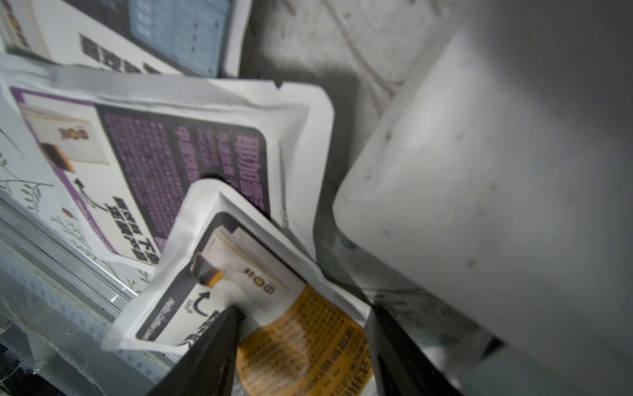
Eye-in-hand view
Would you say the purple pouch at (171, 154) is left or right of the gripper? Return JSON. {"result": "left"}
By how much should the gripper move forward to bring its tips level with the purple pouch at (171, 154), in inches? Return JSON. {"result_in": 0.4}
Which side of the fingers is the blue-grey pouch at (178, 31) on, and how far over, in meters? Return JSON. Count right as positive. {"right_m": -0.033}
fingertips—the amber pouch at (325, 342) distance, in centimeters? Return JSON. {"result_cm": 1.1}
